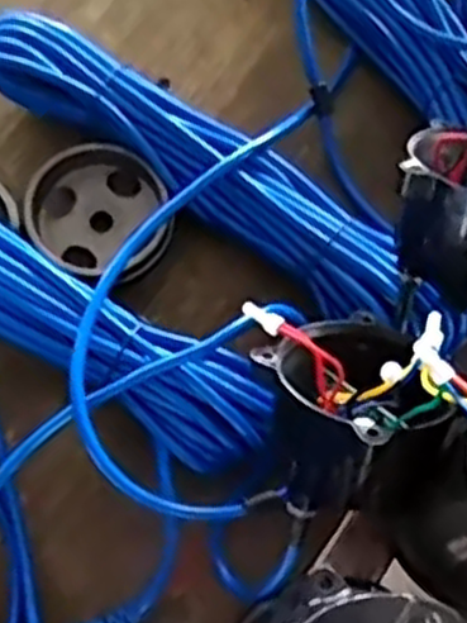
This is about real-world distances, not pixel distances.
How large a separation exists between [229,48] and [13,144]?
0.531 ft

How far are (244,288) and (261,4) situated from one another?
0.743ft

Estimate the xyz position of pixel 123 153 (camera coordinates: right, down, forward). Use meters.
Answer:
(-0.069, -0.098, 0.624)

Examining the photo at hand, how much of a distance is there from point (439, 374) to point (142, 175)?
0.977 feet

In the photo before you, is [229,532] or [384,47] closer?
[229,532]

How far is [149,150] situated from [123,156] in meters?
0.028

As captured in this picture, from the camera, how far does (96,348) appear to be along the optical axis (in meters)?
0.542

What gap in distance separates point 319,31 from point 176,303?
21.8 centimetres

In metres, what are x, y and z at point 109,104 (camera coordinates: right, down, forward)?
(-0.076, -0.126, 0.609)

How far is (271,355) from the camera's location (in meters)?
0.469

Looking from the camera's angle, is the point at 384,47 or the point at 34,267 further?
the point at 384,47

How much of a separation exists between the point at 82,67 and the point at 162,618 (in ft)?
1.120

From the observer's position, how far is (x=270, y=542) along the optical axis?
0.549 m

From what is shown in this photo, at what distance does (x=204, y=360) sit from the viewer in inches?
21.07

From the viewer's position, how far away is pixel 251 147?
0.604 metres

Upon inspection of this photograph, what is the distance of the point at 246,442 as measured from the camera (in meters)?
0.528

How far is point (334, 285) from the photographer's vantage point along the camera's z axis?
0.579 meters

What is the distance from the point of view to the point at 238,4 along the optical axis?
694 mm

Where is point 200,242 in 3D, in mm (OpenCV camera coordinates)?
(-20, -43, 615)

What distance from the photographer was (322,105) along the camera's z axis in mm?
634
